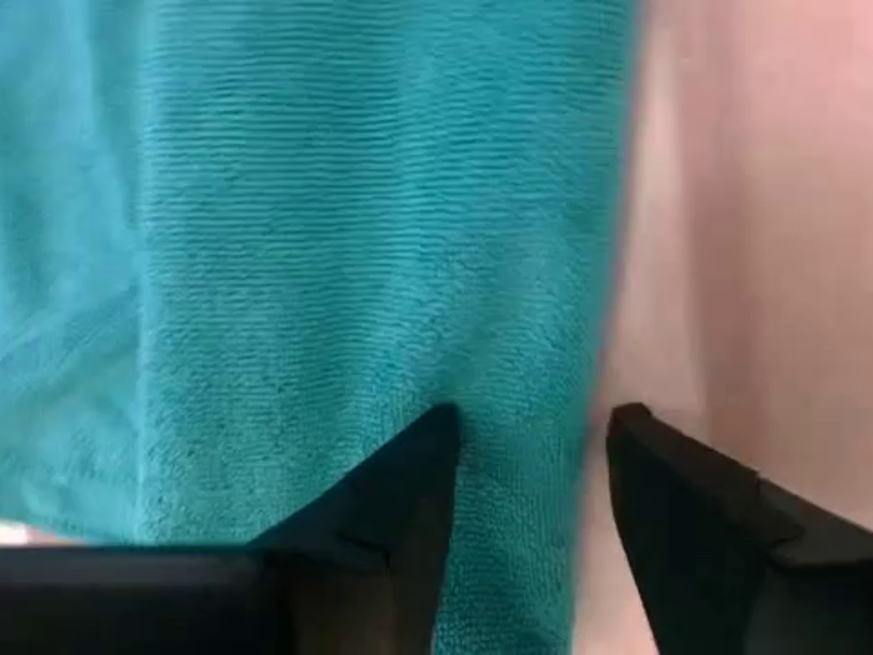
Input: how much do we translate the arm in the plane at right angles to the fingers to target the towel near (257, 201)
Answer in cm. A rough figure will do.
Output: left: 5 centimetres; up: 4 centimetres
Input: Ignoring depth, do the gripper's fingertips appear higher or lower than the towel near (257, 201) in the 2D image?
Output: lower
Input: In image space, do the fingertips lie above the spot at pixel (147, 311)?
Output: no
